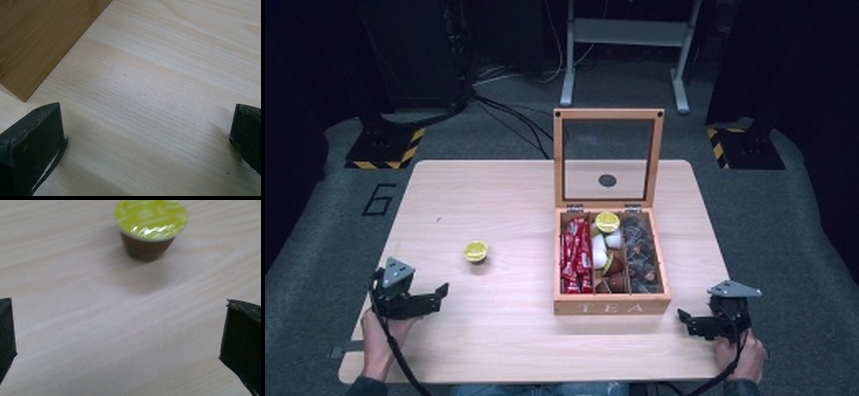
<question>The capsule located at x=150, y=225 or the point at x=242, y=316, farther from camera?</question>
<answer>the capsule located at x=150, y=225</answer>
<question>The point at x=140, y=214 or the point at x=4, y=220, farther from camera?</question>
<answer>the point at x=4, y=220</answer>
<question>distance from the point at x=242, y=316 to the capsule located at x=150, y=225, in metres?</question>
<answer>approx. 0.111 m</answer>
